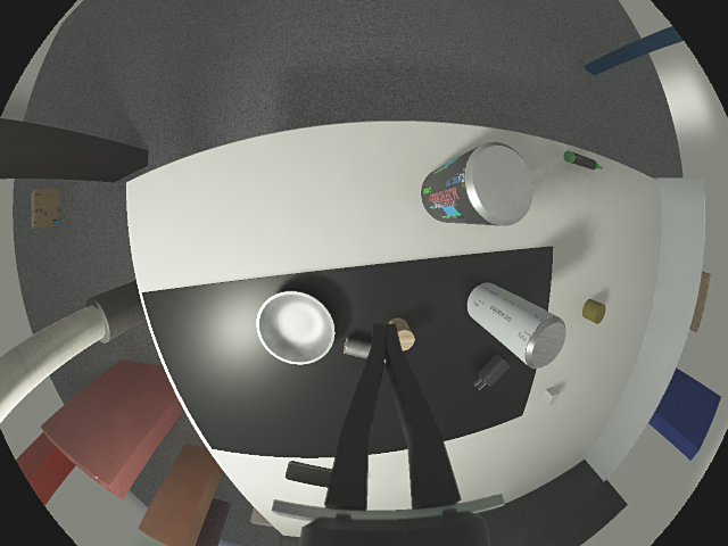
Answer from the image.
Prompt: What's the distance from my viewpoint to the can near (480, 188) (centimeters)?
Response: 15.3

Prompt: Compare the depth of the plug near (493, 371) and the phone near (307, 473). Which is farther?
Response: phone

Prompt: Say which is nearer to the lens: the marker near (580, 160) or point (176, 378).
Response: marker near (580, 160)

